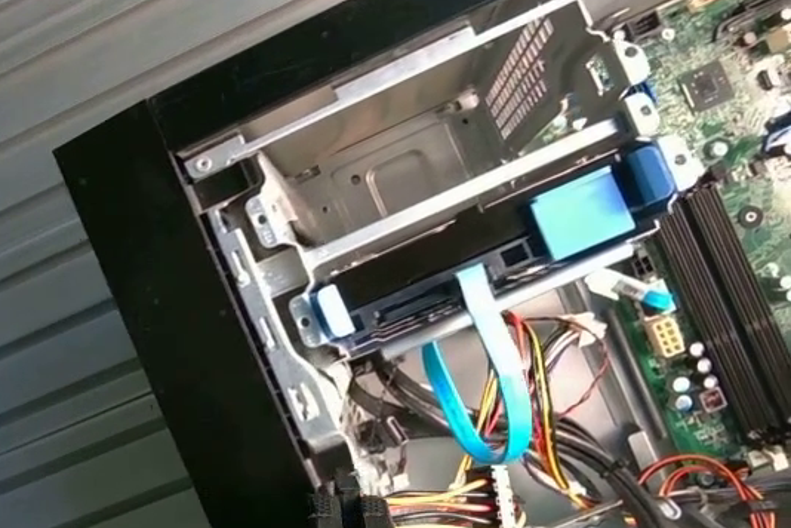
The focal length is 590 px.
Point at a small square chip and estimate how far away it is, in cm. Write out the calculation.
Pixel: (705, 85)
Endpoints: (686, 95), (728, 78)
Span in the image = sqrt((728 - 686)**2 + (95 - 78)**2) = 45 px
True span ~ 2.3 cm
Distance from the camera = focal length * true span / span in the image = 590 * 2.3 / 45 = 30.2 cm
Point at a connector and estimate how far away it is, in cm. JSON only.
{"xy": [662, 330], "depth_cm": 30.1}
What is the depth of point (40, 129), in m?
0.369
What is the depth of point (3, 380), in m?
0.374
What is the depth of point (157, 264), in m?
0.179
